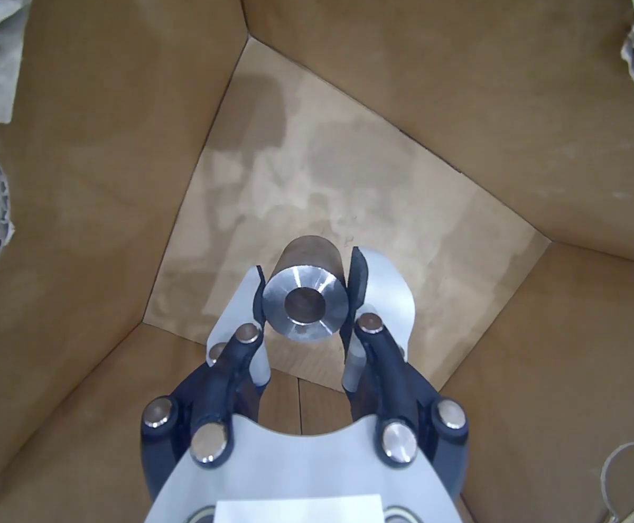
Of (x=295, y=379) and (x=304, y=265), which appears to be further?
(x=295, y=379)

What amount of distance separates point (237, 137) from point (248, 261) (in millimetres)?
93

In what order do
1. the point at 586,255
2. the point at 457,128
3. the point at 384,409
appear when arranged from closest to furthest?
the point at 384,409
the point at 457,128
the point at 586,255

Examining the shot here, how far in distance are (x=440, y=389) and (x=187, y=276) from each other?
0.892ft

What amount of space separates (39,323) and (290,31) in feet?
0.58

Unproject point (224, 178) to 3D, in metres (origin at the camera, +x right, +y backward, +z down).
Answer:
(-0.068, -0.183, -0.059)

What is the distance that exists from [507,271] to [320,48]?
24.2 cm

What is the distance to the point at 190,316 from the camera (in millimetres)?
212

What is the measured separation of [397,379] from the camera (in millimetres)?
69

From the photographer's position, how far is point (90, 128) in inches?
2.91

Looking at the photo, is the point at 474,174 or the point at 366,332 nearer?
the point at 366,332

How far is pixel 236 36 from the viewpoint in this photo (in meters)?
0.14

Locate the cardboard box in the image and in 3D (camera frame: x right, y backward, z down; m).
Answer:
(117, 136), at (-0.073, -0.087, -0.045)

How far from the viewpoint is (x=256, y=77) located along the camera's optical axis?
16.4cm

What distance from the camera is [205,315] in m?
0.21

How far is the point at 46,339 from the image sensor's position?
0.317ft

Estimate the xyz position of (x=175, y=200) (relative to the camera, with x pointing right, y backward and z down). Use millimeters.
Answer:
(-96, -168, -40)

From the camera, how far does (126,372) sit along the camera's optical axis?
0.16 metres
